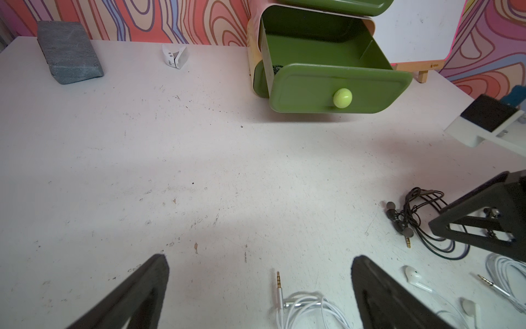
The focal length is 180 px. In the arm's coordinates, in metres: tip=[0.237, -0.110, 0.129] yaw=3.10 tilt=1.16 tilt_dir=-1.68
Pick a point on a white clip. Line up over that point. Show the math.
White clip: at (176, 59)
Going straight down, the gripper lands at: (246, 293)
Error right in the picture ≈ -0.171 m
Error up in the picture ≈ 0.373 m
Picture right, in the arm's axes = (cos(yaw), sin(yaw)) = (cos(3.10), sin(3.10)) = (-0.999, 0.042)
Picture up, in the arm's axes = (-sin(yaw), cos(yaw)) = (-0.042, -0.999)
Move = error right * picture right + error up * picture up = -0.171 * (-0.999, 0.042) + 0.373 * (-0.042, -0.999) = (0.155, -0.380) m
Target = tip + move = (0.237, -0.110) + (0.155, -0.380) = (0.392, -0.490) m
Distance to move = sqrt(0.155^2 + (-0.380)^2) = 0.410 m
Lined up before the move (within 0.02 m)? 0.410 >= 0.02, so no
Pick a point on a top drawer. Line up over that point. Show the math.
Top drawer: at (322, 54)
Going straight down, the gripper lands at: (246, 293)
Error right in the picture ≈ 0.114 m
Error up in the picture ≈ 0.340 m
Picture right, in the arm's axes = (cos(yaw), sin(yaw)) = (cos(3.10), sin(3.10)) = (-0.999, 0.042)
Picture up, in the arm's axes = (-sin(yaw), cos(yaw)) = (-0.042, -0.999)
Move = error right * picture right + error up * picture up = 0.114 * (-0.999, 0.042) + 0.340 * (-0.042, -0.999) = (-0.128, -0.335) m
Target = tip + move = (0.237, -0.110) + (-0.128, -0.335) = (0.109, -0.445) m
Distance to move = sqrt((-0.128)^2 + (-0.335)^2) = 0.359 m
Lined up before the move (within 0.02 m)? 0.359 >= 0.02, so no
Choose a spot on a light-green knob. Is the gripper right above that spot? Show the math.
Light-green knob: at (342, 98)
Going straight down, the gripper lands at: (246, 293)
Error right in the picture ≈ 0.108 m
Error up in the picture ≈ 0.193 m
Picture right, in the arm's axes = (cos(yaw), sin(yaw)) = (cos(3.10), sin(3.10)) = (-0.999, 0.042)
Picture up, in the arm's axes = (-sin(yaw), cos(yaw)) = (-0.042, -0.999)
Move = error right * picture right + error up * picture up = 0.108 * (-0.999, 0.042) + 0.193 * (-0.042, -0.999) = (-0.116, -0.188) m
Target = tip + move = (0.237, -0.110) + (-0.116, -0.188) = (0.121, -0.298) m
Distance to move = sqrt((-0.116)^2 + (-0.188)^2) = 0.221 m
Lined up (within 0.02 m)? 0.221 >= 0.02, so no
